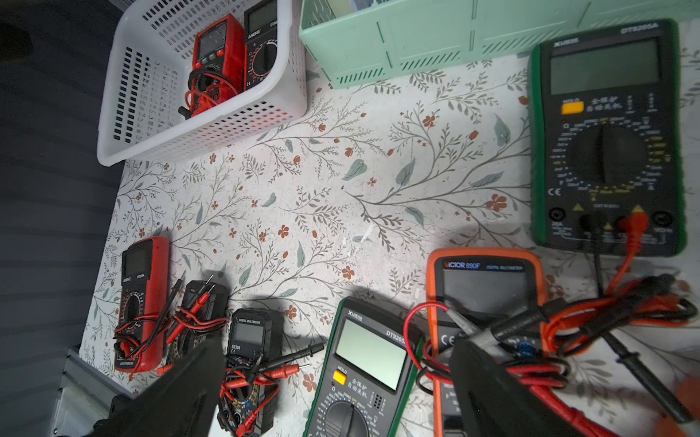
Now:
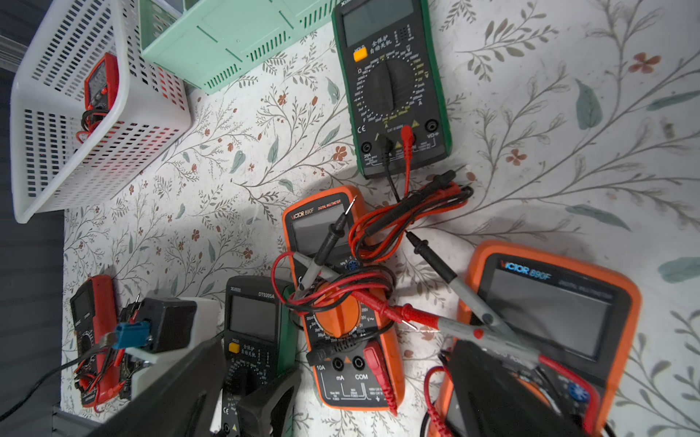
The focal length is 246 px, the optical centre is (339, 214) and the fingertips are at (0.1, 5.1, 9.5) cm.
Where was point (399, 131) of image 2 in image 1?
[619, 214]
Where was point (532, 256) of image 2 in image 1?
out of view
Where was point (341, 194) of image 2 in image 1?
[524, 261]
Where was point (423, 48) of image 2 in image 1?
[668, 127]
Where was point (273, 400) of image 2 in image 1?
out of view
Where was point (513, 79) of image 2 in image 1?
out of view
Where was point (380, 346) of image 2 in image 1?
out of view
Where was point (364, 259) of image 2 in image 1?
[558, 351]
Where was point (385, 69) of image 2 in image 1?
[598, 133]
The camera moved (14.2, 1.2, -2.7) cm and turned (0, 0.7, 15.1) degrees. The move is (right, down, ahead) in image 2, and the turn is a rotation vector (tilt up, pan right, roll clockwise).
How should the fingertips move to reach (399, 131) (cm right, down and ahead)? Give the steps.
Match in image 1: (619, 214)
Lens distortion: small
Without the rotation = (619, 214) rotated by (0, -0.7, -15.1) degrees = (603, 142)
Parallax in x = 603 - 399 = 204 px
Pixels from centre = 603 - 339 = 264 px
Depth = (focal length * move right - pixels from centre * move ahead) / parallax = (246 * 14.2 - 264 * (-2.7)) / 204 = (3493.2 - (-712.8)) / 204 = 4206 / 204 = 20.6 cm
Right of the camera ≈ 5.1 cm
Down from the camera ≈ -6.5 cm
From the fingertips = (right, down, depth) - fingertips = (5.1, -6.5, 20.6) - (0.1, 5.1, 9.5) = (5.0, -11.6, 11.1) cm
If I closed now, would that point be between the fingertips? no
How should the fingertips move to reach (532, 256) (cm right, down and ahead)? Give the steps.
Match in image 1: out of view, so can't triangulate
Depth by eye ≈ 15.4 cm
Right of the camera ≈ 12.1 cm
Down from the camera ≈ 2.4 cm
From the fingertips = (right, down, depth) - fingertips = (12.1, 2.4, 15.4) - (0.1, 5.1, 9.5) = (12.0, -2.7, 5.9) cm
If I closed now, would that point be between the fingertips? no
